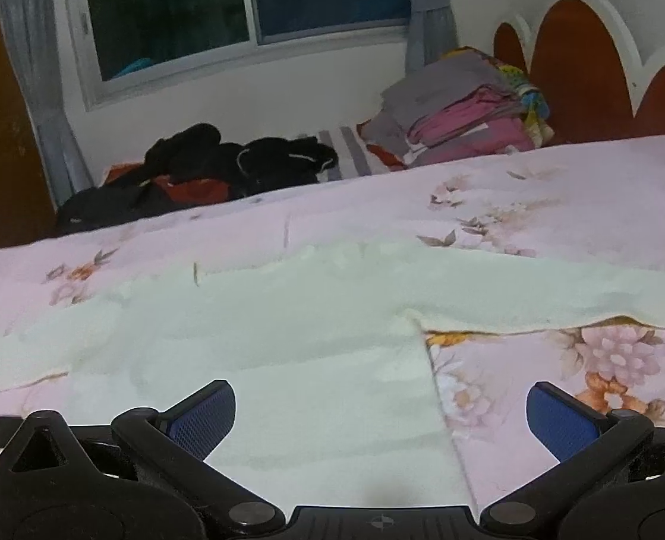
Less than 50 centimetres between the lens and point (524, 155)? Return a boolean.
false
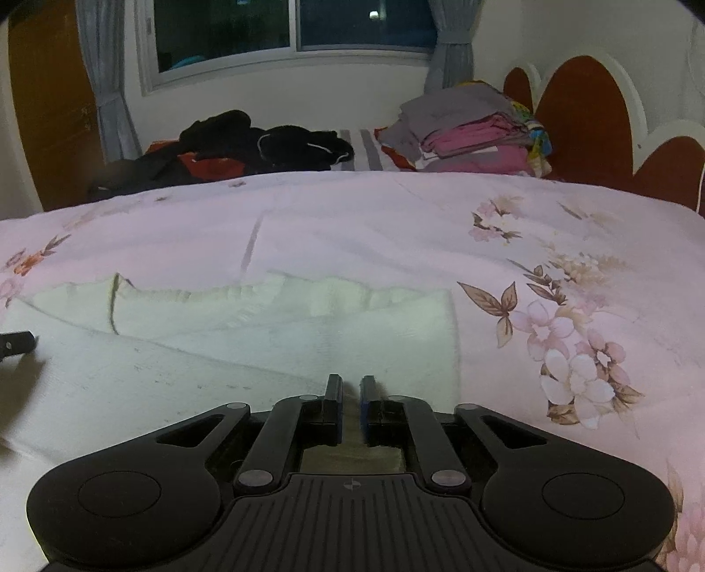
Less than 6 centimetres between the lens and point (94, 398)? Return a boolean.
false
